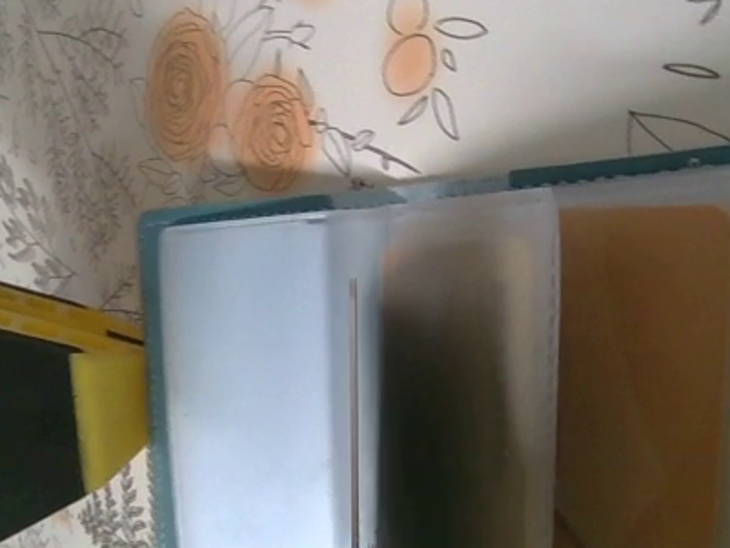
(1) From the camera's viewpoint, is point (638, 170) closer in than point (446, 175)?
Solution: Yes.
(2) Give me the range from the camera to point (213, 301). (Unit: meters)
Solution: 0.153 meters.
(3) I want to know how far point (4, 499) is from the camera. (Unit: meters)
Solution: 0.156 meters.
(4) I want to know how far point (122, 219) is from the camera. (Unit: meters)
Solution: 0.219 meters.
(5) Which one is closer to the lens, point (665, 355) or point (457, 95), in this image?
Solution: Point (665, 355).
